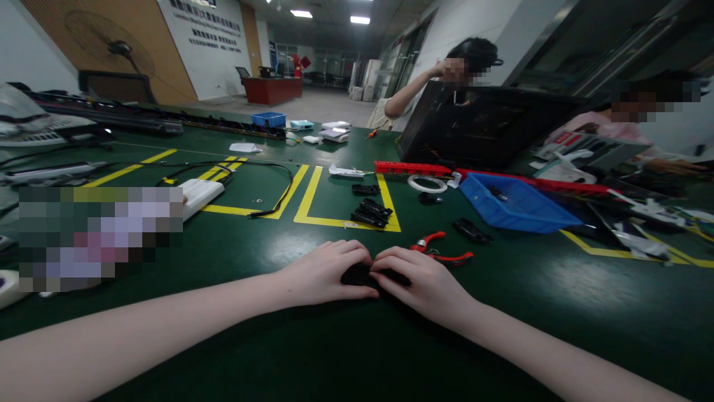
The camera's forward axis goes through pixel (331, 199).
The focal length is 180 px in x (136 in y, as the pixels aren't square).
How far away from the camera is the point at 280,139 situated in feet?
2.314

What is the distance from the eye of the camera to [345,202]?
38.8cm

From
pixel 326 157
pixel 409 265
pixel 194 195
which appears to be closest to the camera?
pixel 409 265

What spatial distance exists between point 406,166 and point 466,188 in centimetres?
17.0

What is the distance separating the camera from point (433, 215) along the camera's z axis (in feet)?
1.257

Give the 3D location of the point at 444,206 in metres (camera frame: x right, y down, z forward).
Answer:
(0.261, 0.020, 0.414)

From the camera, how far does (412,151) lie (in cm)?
59.6

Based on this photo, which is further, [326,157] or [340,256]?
[326,157]

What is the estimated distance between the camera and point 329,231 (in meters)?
0.319

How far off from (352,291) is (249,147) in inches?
23.34

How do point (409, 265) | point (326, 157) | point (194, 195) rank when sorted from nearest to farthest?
point (409, 265) → point (194, 195) → point (326, 157)

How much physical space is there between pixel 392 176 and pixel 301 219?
33.3 centimetres

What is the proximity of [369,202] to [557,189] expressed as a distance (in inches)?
22.49

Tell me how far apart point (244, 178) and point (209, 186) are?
9.1 centimetres

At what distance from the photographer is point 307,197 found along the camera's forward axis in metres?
0.396

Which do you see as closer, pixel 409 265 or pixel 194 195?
pixel 409 265

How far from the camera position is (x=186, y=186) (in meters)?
0.347

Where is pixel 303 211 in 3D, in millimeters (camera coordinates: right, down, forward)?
(-56, 28, 357)

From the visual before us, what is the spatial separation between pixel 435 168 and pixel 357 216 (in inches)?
12.49

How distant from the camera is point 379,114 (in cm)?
129.0

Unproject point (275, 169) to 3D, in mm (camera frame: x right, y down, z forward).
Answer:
(-150, -112, 484)

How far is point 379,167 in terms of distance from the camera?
49.1 centimetres

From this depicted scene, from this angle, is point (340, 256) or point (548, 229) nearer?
point (340, 256)
